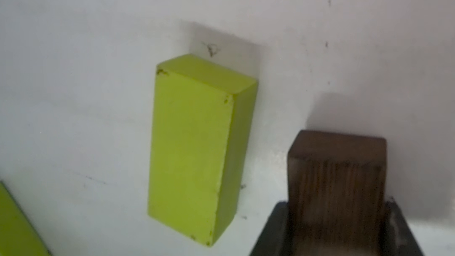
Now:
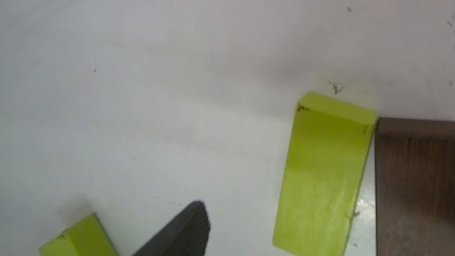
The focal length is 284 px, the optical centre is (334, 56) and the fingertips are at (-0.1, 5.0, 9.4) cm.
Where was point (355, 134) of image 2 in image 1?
[217, 103]
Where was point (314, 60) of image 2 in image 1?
[186, 18]
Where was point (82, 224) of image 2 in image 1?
out of view
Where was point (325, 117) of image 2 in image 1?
[185, 82]
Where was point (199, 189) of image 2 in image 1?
[97, 159]
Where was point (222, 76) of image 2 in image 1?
[96, 36]
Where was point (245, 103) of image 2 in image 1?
[121, 68]
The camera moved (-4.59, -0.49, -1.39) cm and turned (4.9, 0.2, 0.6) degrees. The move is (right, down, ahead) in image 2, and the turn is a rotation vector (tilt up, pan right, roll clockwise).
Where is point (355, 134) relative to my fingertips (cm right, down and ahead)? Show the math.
Match in image 1: (217, 103)
Lens distortion: small
Without the rotation = (217, 103) rotated by (-4.9, -0.2, -0.6) degrees = (214, 130)
Disparity in x = 214 - 355 = -141 px
Pixels from centre = 214 - 334 = -120 px
Depth = (focal length * move right - pixels from centre * move ahead) / disparity = (284 * (-4.59) - (-120) * (-1.39)) / (-141) = (-1303.56 - 166.8) / (-141) = -1470.36 / (-141) = 10.4 cm
Right of the camera ≈ 0.8 cm
Down from the camera ≈ 2.7 cm
Offset = (right, down, depth) - fingertips = (0.8, 2.7, 10.4) - (-0.1, 5.0, 9.4) = (0.9, -2.3, 1.0) cm
Is that point where the fingertips would close? no
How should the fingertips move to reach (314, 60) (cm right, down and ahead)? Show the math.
Match in image 1: (186, 18)
Lens distortion: small
Without the rotation = (186, 18) rotated by (-4.9, -0.2, -0.6) degrees = (186, 44)
Disparity in x = 186 - 314 = -128 px
Pixels from centre = 186 - 334 = -148 px
Depth = (focal length * move right - pixels from centre * move ahead) / disparity = (284 * (-4.59) - (-148) * (-1.39)) / (-128) = (-1303.56 - 205.72) / (-128) = -1509.28 / (-128) = 11.8 cm
Right of the camera = (x - centre x) * depth / focal length = (314 - 334) * 11.8 / 284 = -0.8 cm
Down from the camera = (y - centre y) * depth / focal length = (60 - 56) * 11.8 / 284 = 0.2 cm
Offset = (right, down, depth) - fingertips = (-0.8, 0.2, 11.8) - (-0.1, 5.0, 9.4) = (-0.7, -4.8, 2.4) cm
Is that point where the fingertips would close? no
